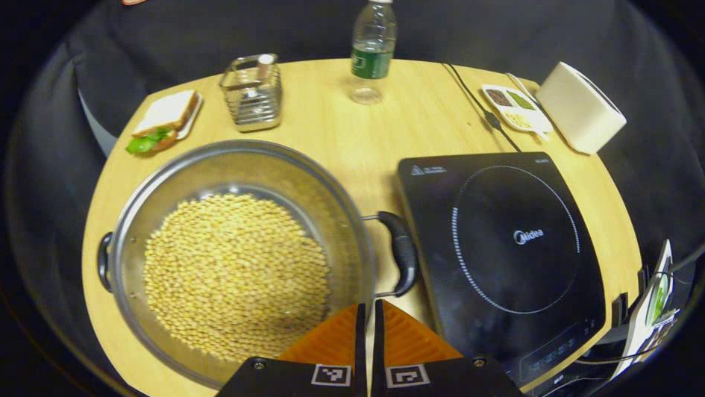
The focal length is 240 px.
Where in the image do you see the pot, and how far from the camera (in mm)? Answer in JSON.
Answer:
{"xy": [236, 257], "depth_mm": 208}

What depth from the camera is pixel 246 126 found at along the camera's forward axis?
30.9 centimetres

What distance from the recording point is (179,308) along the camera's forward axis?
0.548ft

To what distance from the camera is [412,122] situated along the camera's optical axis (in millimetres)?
335

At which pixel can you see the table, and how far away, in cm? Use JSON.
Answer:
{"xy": [333, 138], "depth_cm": 31.4}

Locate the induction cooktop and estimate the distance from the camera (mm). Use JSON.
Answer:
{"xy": [505, 249], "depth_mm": 179}

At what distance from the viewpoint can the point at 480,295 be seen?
0.526 feet

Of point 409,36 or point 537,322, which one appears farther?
point 409,36

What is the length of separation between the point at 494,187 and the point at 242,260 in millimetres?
264

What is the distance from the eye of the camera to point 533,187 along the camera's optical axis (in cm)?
21.3

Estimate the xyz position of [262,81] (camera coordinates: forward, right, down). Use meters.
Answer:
(0.253, -0.115, -0.166)

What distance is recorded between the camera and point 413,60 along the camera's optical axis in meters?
0.505

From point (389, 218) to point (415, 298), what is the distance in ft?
0.306

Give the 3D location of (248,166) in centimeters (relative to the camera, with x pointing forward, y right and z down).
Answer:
(22.3, -10.6, -3.7)

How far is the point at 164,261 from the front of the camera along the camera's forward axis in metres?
0.191

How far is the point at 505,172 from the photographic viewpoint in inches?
8.81

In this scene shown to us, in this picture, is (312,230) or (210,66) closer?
(312,230)

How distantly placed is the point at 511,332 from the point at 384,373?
15.7 centimetres

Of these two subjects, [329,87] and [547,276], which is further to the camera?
[329,87]

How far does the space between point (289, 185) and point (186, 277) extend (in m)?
0.157
